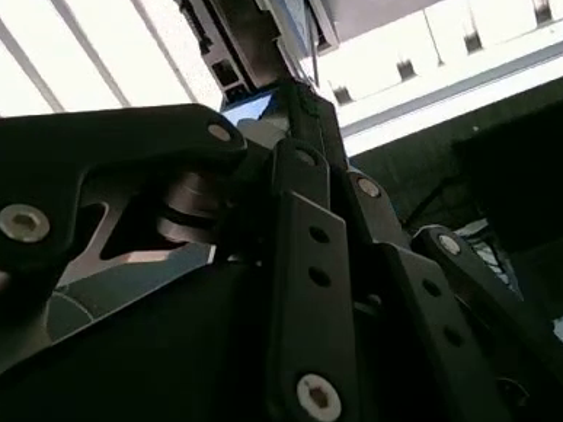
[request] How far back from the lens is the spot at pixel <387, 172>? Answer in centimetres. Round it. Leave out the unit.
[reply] 135
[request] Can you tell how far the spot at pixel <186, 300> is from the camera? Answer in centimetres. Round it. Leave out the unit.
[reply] 8
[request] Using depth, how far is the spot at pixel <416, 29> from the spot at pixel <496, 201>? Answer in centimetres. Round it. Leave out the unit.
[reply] 91
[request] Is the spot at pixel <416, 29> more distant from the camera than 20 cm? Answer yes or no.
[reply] yes
